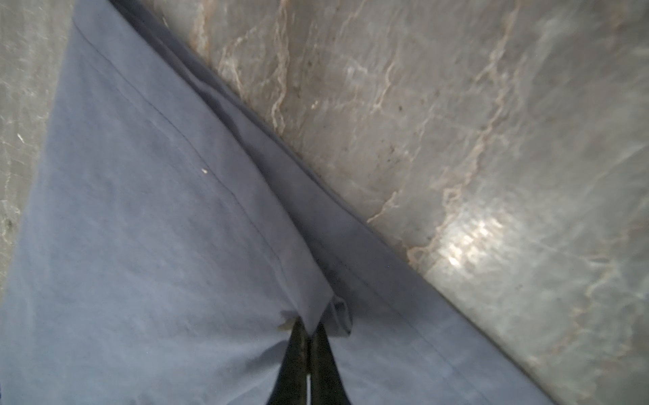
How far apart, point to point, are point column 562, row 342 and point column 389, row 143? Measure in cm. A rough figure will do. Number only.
9
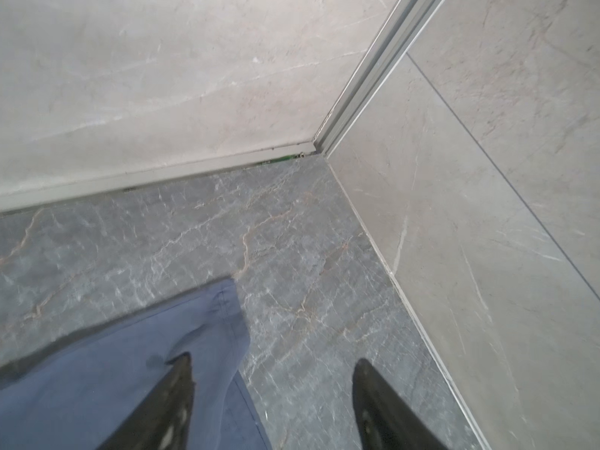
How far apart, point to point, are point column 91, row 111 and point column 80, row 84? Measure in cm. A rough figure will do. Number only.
3
